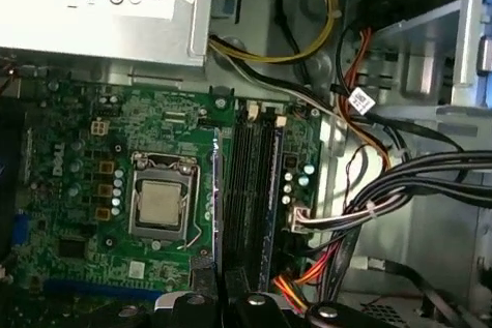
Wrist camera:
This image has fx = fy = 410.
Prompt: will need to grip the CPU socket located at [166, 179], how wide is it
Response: 0.047m.

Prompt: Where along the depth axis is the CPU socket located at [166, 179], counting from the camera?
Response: 0.316m.

